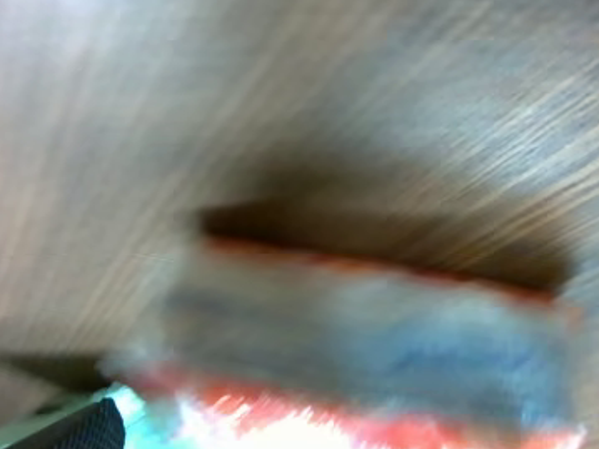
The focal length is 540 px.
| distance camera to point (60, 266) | 5.1 inches |
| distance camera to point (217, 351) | 3.7 inches |
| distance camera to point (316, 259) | 4.0 inches |
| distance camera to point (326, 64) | 2.8 inches |
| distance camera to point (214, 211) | 3.9 inches |
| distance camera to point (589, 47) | 2.3 inches |
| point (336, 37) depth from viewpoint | 2.6 inches |
